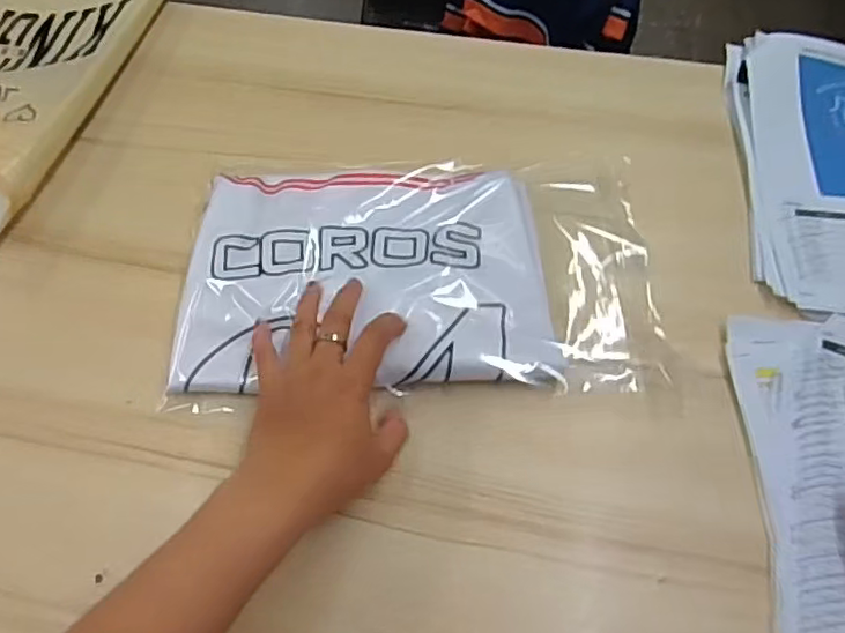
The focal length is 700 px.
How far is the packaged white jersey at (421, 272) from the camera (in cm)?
52.8
